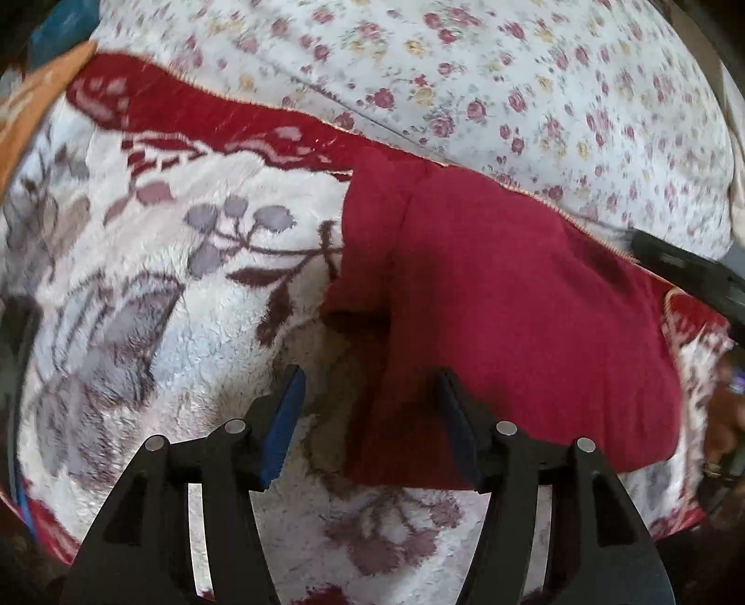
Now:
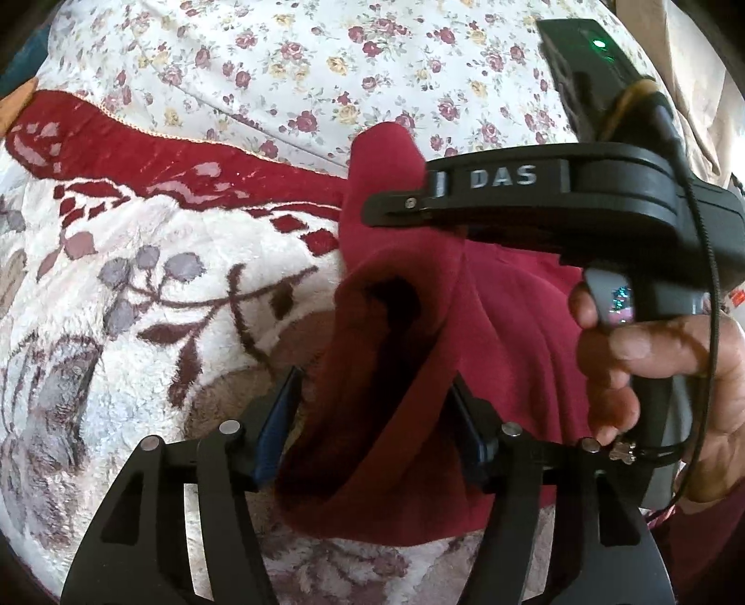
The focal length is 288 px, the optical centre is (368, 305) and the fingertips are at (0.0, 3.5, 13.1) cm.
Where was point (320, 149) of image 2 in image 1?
[395, 125]
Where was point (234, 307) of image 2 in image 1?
[327, 258]
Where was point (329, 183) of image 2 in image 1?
[404, 158]
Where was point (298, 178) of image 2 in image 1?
[375, 150]
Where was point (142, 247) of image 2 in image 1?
[229, 196]
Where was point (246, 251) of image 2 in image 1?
[335, 210]
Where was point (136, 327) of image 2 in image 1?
[224, 269]
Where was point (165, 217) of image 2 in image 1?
[252, 171]
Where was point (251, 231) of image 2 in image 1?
[338, 193]
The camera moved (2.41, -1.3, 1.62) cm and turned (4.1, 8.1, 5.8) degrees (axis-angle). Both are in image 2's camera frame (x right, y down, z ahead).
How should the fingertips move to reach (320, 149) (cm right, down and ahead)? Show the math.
Same point in image 1: (395, 125)
Lens distortion: too large to triangulate
Estimated depth ≈ 28.8 cm
Right of the camera ≈ -5.5 cm
Down from the camera ≈ -17.7 cm
Offset = (right, down, depth) - fingertips = (-5.5, -17.7, 28.8) - (0.0, 3.5, 13.1) = (-5.5, -21.2, 15.7) cm
Between the fingers? no
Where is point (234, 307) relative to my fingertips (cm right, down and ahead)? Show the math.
Same point in image 1: (327, 258)
Lens distortion: too large to triangulate
Estimated depth ≈ 14.7 cm
Right of the camera ≈ -7.4 cm
Down from the camera ≈ 0.1 cm
Offset = (right, down, depth) - fingertips = (-7.4, 0.1, 14.7) - (0.0, 3.5, 13.1) = (-7.4, -3.4, 1.6) cm
Between the fingers? no
